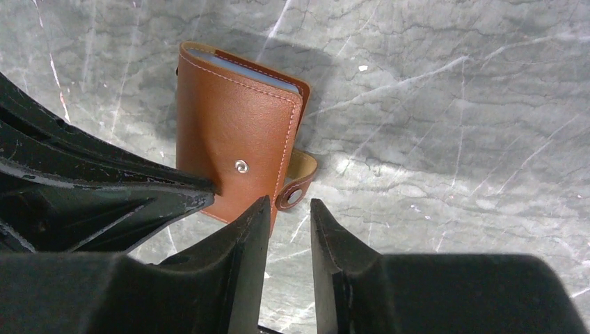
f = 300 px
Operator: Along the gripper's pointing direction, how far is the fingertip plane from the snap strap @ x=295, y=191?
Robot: Still 21 mm.
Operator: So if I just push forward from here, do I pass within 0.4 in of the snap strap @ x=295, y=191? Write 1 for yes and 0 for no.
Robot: 0
